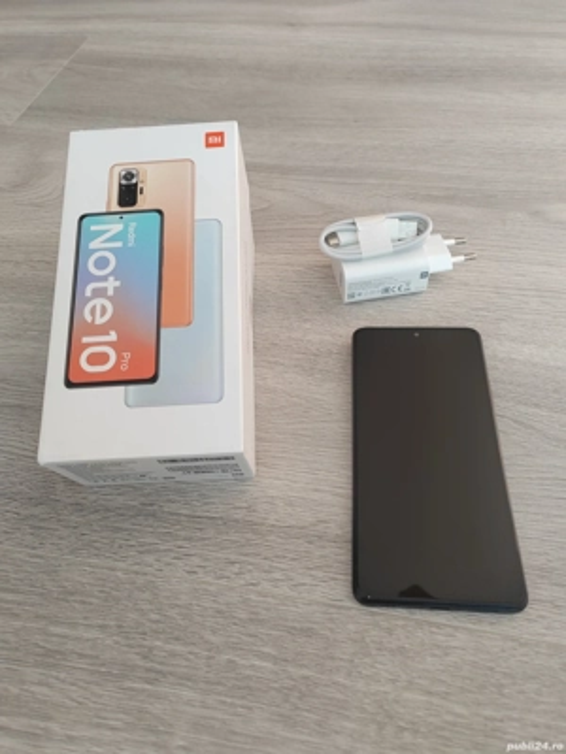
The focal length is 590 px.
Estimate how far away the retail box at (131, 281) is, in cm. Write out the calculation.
Edges: (145, 126), (145, 483)
True size ≈ 18.8 cm
Apparent size = 483 - 126 = 357 px
Distance from the camera = focal length × true size / apparent size = 590 × 18.8 / 357 = 31.1 cm
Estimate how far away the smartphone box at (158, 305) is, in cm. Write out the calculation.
Edges: (142, 127), (139, 484)
True size ≈ 18.8 cm
Apparent size = √((142 - 139)² + (484 - 127)²) = 357 px
Distance from the camera = focal length × true size / apparent size = 590 × 18.8 / 357 = 31.1 cm
